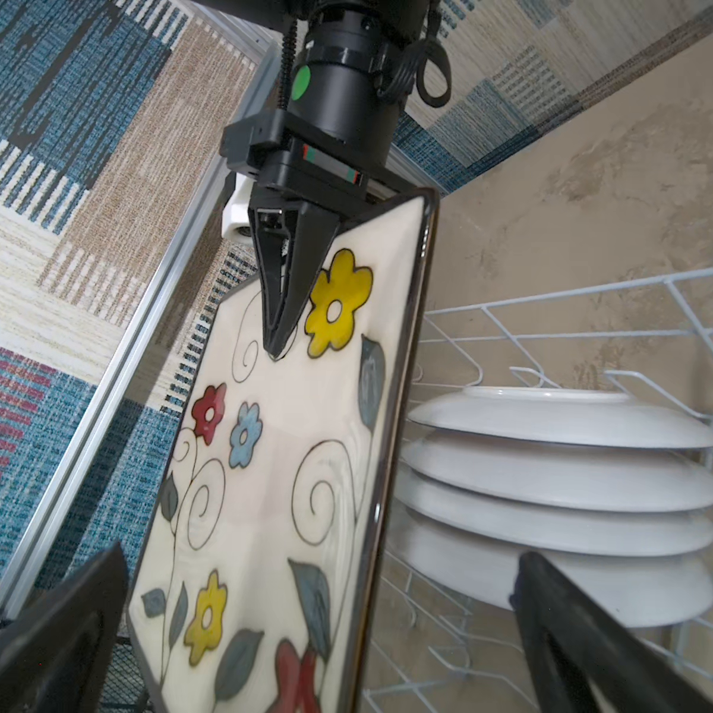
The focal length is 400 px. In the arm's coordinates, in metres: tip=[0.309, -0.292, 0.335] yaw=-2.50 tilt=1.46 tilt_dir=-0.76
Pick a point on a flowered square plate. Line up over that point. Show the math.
Flowered square plate: pixel (252, 595)
Spot straight below the gripper: right of the picture
Offset right in the picture ≈ -0.077 m
Offset up in the picture ≈ 0.025 m
Picture right, in the arm's axes = (cos(yaw), sin(yaw)) = (cos(-2.50), sin(-2.50)) = (-0.801, -0.598)
Picture up, in the arm's axes = (-sin(yaw), cos(yaw)) = (0.598, -0.801)
Move = offset right × picture right + offset up × picture up = -0.077 × (-0.801, -0.598) + 0.025 × (0.598, -0.801) = (0.077, 0.026) m
Target = tip + move = (0.309, -0.292) + (0.077, 0.026) = (0.386, -0.266) m
Distance to move = √(0.077² + 0.026²) = 0.081 m
Lined up to begin with (within 0.02 m)? 0.081 ≥ 0.02, so no
